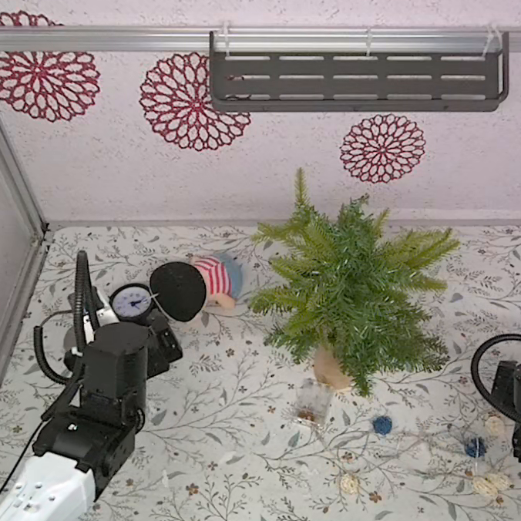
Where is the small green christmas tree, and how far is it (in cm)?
(352, 290), 75.8 cm
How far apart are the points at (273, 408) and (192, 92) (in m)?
0.58
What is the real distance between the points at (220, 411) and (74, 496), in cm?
44.3
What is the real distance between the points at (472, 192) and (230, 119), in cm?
54.2
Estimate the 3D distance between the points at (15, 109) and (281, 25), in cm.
51.7
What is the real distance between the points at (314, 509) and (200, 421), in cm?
23.3
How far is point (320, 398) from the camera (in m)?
0.97
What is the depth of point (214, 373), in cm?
101.3
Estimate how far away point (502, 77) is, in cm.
93.7
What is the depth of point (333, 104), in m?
0.95
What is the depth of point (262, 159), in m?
1.15
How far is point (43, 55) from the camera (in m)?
0.98
